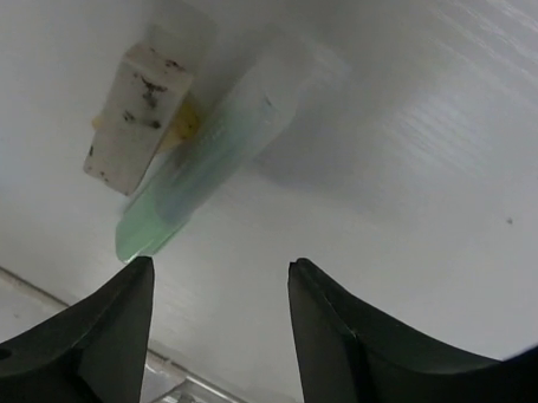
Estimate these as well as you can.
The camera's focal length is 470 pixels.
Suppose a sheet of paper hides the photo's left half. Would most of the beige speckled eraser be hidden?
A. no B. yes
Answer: B.
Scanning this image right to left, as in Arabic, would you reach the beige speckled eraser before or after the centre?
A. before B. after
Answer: B.
